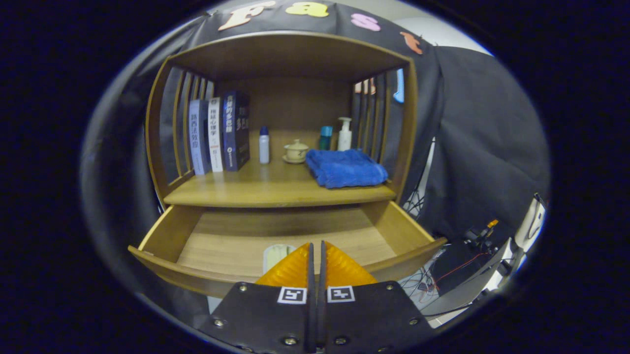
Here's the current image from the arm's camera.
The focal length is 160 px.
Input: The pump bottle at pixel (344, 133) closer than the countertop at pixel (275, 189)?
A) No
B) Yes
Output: A)
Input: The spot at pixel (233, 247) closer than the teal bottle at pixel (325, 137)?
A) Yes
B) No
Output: A)
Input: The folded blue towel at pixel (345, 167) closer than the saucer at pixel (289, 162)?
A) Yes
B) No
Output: A)
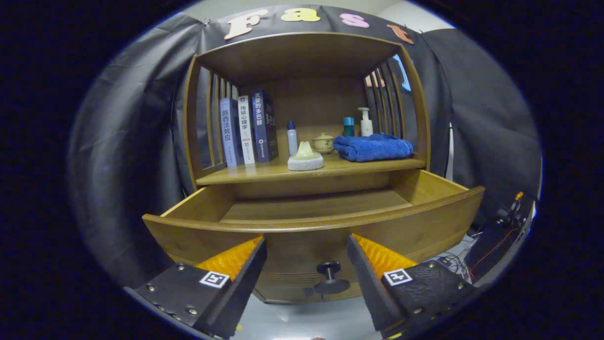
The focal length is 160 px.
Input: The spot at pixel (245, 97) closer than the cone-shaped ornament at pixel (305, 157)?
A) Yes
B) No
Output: B)
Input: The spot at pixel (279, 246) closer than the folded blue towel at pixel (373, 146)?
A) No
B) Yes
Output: B)
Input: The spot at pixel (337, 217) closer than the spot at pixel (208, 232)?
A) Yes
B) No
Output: B)
